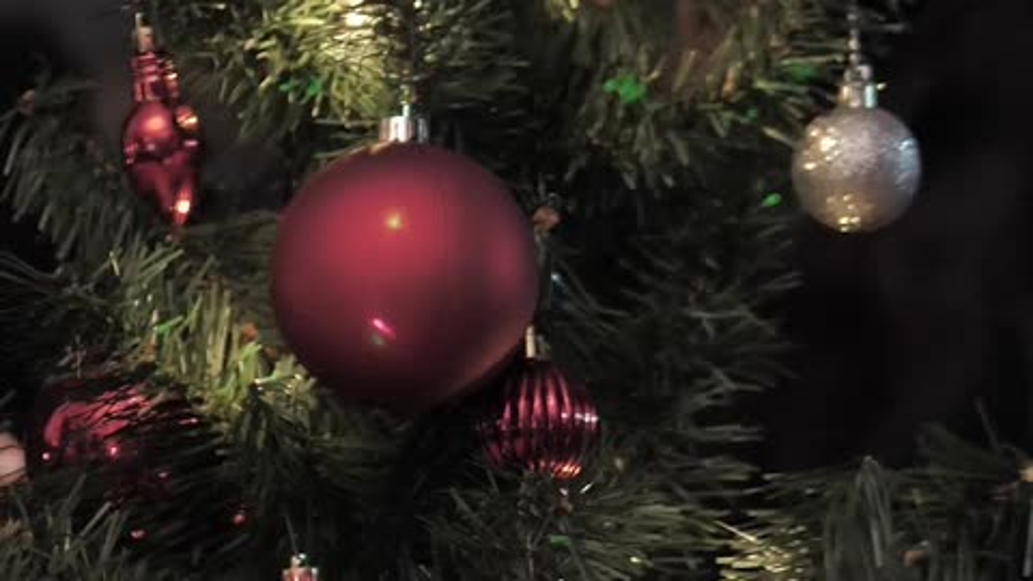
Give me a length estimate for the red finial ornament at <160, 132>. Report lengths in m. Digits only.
0.068

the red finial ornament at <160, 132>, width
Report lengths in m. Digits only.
0.024

